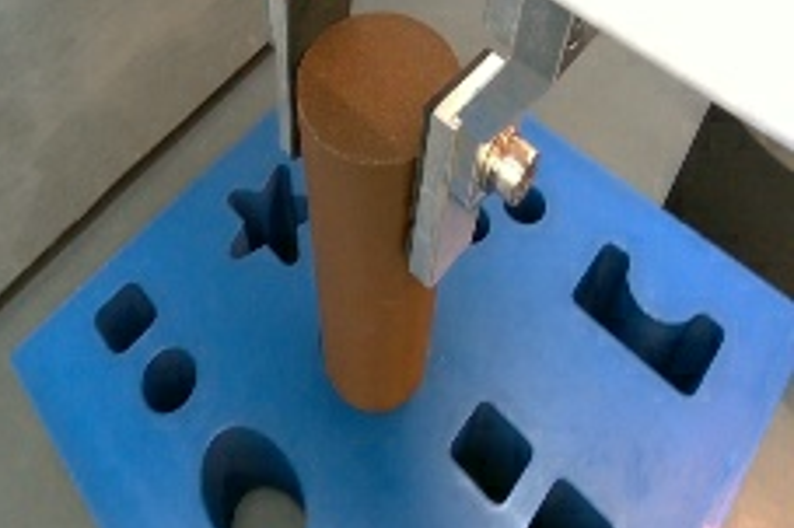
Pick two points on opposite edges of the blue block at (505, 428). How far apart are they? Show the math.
Actual size ≈ 26.2 cm
Edges: (50, 428), (764, 428)
Size in the image = 764 - 50 = 714 px
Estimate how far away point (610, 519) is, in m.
0.18
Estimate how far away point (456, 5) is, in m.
0.39
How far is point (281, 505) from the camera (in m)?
0.24
